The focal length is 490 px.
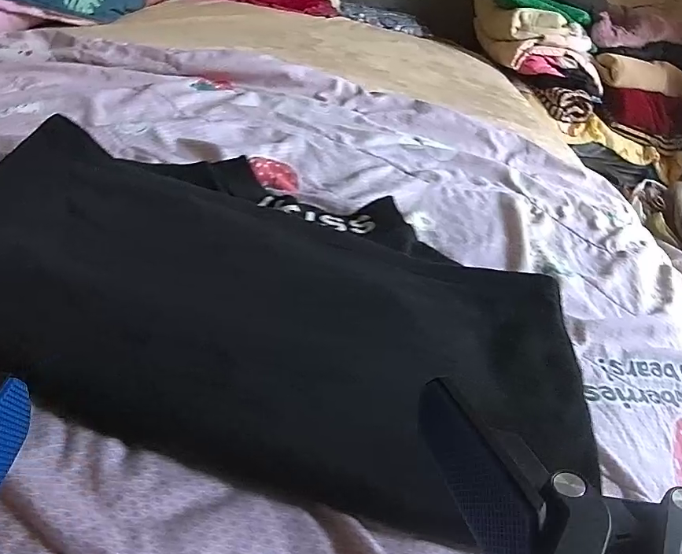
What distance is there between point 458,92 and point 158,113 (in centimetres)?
74.4

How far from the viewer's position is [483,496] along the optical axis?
0.283 feet

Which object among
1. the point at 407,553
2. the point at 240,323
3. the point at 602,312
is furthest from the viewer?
the point at 602,312

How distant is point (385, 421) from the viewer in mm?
216

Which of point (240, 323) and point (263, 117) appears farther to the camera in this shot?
point (263, 117)

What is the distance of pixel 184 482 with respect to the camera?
0.184 m

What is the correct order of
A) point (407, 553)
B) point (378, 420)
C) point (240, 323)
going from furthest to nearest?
point (240, 323)
point (378, 420)
point (407, 553)

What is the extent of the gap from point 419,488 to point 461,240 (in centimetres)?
27.1

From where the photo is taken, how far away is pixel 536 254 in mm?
453

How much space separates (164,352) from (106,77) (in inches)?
18.73

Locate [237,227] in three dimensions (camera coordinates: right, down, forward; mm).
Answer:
(-68, -32, 310)

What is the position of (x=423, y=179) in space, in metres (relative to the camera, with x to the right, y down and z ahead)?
(0.093, -0.103, 0.516)

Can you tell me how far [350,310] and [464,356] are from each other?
0.238ft

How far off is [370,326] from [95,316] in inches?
5.69

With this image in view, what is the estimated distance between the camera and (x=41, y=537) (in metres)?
0.140

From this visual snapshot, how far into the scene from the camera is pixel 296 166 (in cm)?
46.6

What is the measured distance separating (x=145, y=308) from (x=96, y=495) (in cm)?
10.0

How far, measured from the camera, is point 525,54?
1.421 m

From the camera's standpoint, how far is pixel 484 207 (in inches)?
19.89

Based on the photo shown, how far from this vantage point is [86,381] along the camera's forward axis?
0.632 ft

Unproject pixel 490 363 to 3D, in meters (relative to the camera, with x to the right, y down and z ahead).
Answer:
(0.091, 0.051, 0.277)

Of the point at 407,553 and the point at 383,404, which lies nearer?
the point at 407,553

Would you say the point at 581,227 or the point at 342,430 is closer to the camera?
the point at 342,430
